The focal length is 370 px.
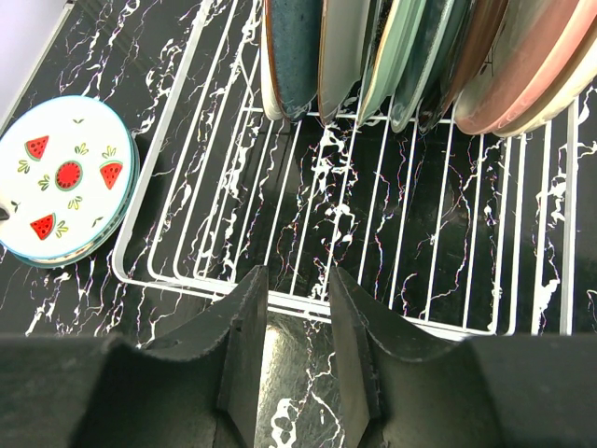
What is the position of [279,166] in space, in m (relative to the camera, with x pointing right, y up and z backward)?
(-0.025, 0.067, -0.402)

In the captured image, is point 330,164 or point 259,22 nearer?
point 330,164

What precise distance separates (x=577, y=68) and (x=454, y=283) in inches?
7.20

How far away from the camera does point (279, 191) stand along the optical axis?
39.3cm

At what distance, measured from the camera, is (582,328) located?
28.9 centimetres

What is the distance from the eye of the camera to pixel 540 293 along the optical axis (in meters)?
0.304

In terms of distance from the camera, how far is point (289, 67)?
0.266 metres

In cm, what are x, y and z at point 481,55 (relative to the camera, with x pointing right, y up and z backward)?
(11.4, 11.0, -23.0)

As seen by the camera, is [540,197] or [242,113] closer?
[540,197]

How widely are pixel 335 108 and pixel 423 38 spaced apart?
92mm

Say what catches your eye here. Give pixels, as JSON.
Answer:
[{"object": "white wire dish rack", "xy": [191, 281]}]

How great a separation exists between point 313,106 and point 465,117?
165 millimetres

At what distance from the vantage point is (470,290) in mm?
318

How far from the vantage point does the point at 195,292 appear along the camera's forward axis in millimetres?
381

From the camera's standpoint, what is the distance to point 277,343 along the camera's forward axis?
0.345m

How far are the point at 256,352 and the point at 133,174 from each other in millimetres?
370

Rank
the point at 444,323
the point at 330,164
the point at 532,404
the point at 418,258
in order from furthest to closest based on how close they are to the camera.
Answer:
the point at 330,164 → the point at 418,258 → the point at 444,323 → the point at 532,404

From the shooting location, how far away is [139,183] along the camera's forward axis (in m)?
0.420
